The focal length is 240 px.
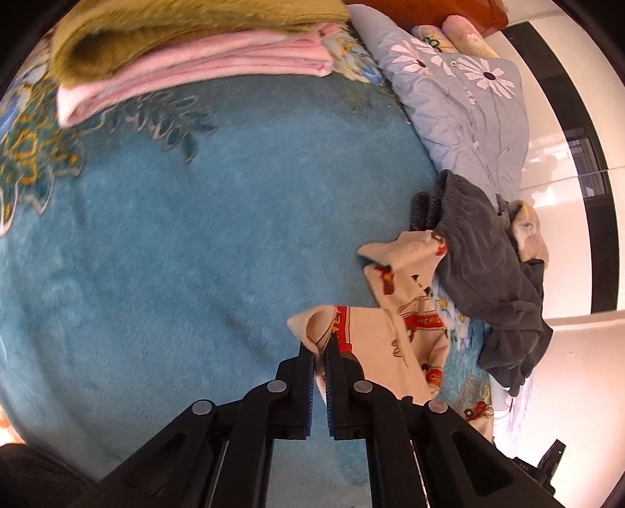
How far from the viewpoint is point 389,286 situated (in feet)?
0.80

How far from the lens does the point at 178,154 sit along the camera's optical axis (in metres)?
0.15

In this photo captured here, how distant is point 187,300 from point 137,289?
0.04m

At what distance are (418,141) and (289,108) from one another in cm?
27.4

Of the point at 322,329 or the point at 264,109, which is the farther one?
the point at 264,109

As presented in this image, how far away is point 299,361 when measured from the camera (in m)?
0.09

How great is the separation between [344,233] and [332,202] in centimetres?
3.2

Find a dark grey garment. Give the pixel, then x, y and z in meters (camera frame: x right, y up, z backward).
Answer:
(488, 265), at (0.293, -0.014, -0.326)

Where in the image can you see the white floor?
(567,155)

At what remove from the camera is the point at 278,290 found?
0.18 metres

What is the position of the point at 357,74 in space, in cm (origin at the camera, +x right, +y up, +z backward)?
(7.6, 31.5, -32.9)

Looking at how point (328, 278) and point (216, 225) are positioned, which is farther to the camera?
point (328, 278)

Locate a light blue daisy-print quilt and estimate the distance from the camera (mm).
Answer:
(461, 100), 428 mm

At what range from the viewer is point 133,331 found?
0.12 m

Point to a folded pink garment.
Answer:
(193, 72)

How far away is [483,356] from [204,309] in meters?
0.52

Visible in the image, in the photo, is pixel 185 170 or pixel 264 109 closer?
pixel 185 170

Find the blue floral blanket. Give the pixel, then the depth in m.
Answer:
[193, 254], 0.149 m

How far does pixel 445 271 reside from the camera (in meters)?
0.31

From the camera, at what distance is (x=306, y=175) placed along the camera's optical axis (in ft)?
0.72

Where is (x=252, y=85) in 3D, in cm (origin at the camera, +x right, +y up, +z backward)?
(-6.2, 17.8, -20.3)

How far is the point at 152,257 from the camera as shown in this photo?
132 millimetres
